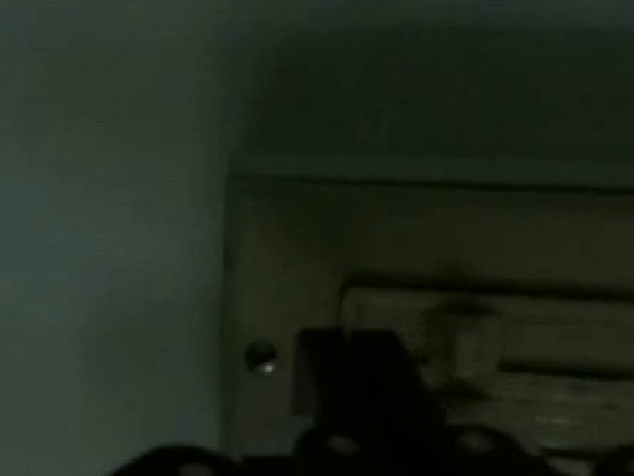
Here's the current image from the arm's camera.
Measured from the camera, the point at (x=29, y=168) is 24.0 centimeters away.
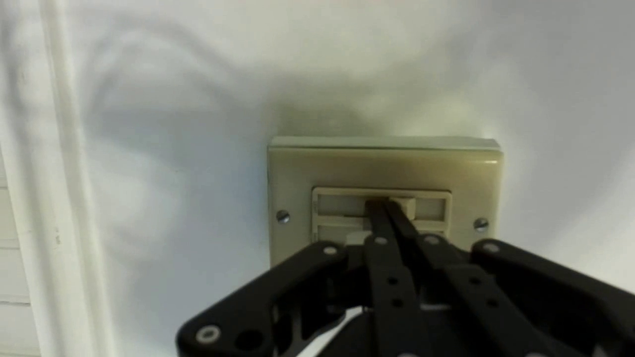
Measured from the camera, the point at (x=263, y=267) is 23.6 centimeters away.
